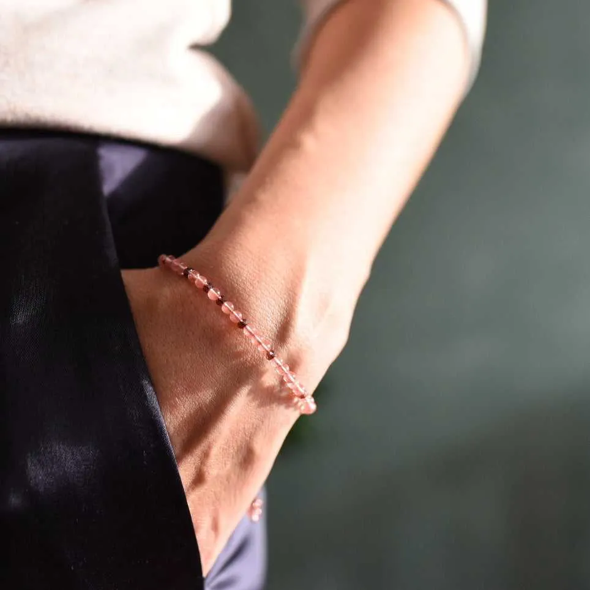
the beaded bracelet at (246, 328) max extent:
66 millimetres.
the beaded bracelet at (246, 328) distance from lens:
271 millimetres.
